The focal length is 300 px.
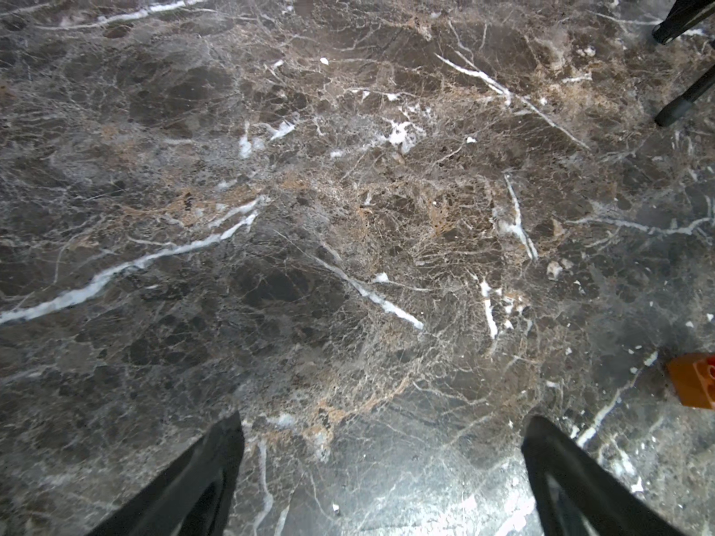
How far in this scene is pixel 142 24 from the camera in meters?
0.226

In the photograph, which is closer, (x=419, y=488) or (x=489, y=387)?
(x=419, y=488)

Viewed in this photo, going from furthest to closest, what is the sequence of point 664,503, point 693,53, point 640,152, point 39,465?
1. point 693,53
2. point 640,152
3. point 664,503
4. point 39,465

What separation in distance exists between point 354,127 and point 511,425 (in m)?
0.230

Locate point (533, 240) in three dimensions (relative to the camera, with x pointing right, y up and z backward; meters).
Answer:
(0.144, 0.021, -0.236)

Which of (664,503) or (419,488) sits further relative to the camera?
(664,503)

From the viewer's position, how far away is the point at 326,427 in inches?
7.06

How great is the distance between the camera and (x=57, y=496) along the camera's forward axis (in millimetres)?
154

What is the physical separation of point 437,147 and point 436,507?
0.236 m

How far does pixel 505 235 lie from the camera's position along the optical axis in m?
0.233

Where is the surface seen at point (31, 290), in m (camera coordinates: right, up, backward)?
(-0.174, -0.011, -0.174)

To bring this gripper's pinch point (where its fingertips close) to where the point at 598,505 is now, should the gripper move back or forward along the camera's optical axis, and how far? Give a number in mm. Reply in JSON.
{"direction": "back", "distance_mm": 34}

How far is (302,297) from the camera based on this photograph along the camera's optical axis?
7.69 inches

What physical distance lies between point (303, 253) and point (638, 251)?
293 millimetres

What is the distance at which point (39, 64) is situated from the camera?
206 mm

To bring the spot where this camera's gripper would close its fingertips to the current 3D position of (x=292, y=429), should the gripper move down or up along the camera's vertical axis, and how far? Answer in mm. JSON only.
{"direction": "down", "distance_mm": 38}

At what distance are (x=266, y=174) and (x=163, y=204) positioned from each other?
2.54 inches

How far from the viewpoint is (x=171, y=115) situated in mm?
212

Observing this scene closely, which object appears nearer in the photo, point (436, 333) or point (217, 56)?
point (436, 333)

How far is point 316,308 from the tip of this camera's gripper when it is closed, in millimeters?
107

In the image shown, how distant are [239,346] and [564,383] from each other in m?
0.224

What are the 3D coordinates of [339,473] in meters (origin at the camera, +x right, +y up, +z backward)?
(-0.009, -0.109, -0.175)

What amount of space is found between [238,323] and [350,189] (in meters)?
0.112

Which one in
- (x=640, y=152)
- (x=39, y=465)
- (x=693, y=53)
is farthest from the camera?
(x=693, y=53)

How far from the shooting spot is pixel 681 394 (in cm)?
22.2

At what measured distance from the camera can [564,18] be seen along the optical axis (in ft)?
1.040

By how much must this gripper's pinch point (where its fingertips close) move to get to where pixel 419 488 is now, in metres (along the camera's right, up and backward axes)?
(0.031, -0.074, -0.083)
